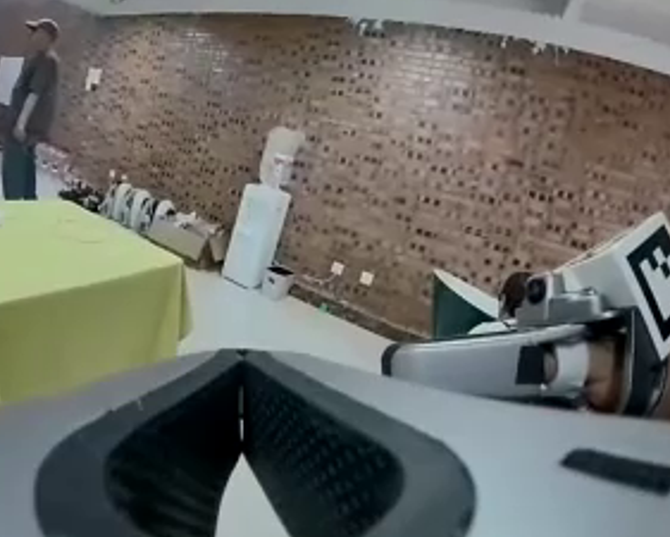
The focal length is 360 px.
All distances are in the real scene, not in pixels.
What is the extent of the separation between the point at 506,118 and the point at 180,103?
9.832 feet

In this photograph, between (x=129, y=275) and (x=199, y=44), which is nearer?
(x=129, y=275)

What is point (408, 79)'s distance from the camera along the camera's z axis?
8.491 ft

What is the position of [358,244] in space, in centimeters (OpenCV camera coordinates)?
(19.0, -18.4, 291.2)

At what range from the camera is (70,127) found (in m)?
3.69

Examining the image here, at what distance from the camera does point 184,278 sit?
3.350 feet

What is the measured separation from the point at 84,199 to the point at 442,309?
3.50m

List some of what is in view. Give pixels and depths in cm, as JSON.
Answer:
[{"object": "table", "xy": [44, 294], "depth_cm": 55.6}]

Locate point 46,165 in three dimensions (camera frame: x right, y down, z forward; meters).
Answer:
(-3.889, -1.252, 3.744)

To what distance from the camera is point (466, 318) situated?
2.21 m

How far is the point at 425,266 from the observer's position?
9.189 feet

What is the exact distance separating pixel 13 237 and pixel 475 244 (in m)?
2.70

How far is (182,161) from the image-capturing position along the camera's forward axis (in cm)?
326.6

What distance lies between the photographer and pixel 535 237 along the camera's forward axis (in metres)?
2.56

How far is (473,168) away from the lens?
258.9cm

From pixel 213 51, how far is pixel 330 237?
2.19 meters

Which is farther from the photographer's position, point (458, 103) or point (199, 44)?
point (199, 44)

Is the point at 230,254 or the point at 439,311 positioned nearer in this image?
the point at 439,311
